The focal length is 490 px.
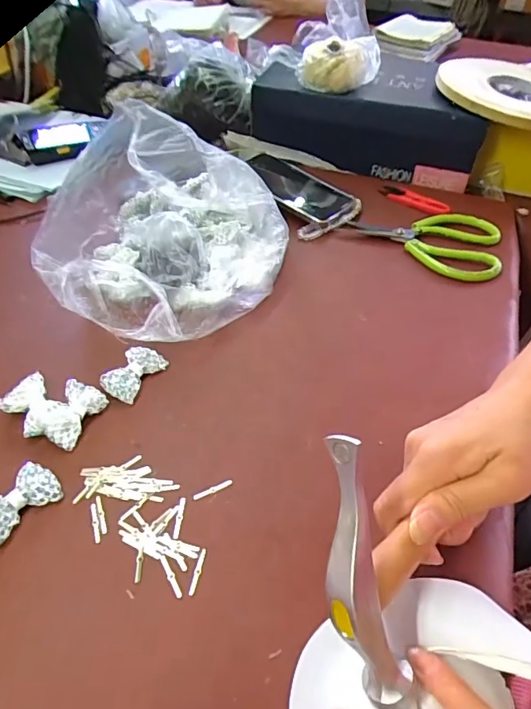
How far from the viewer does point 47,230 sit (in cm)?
47.9

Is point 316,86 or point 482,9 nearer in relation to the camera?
point 316,86

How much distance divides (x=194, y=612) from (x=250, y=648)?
0.040 metres

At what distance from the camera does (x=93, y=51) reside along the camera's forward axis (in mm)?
811

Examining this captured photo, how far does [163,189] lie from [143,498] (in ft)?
0.970

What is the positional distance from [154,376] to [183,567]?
0.566 ft

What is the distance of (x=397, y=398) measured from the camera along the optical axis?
42.6 centimetres

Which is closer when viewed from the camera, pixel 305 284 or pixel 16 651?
pixel 16 651

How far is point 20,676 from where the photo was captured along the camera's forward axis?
281 millimetres

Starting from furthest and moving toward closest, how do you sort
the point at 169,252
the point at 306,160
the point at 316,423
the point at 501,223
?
the point at 306,160, the point at 501,223, the point at 169,252, the point at 316,423

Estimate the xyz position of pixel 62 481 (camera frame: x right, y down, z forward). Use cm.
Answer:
(-15.0, 9.4, 36.2)

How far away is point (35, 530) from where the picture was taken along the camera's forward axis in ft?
1.103

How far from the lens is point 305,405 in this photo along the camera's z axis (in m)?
0.420

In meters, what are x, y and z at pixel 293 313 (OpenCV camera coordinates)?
(0.028, -0.042, 0.500)

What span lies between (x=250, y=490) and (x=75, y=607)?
0.440 ft

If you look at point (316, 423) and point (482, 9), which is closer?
point (316, 423)

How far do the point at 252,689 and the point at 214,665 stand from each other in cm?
2.5

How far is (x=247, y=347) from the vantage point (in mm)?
463

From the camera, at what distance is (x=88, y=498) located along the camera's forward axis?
1.164 feet

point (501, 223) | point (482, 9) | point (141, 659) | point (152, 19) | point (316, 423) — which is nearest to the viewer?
point (141, 659)

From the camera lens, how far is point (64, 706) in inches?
10.74

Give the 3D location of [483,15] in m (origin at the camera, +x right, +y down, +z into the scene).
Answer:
(0.792, -1.231, 1.780)

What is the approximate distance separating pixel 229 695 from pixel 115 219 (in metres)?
0.495
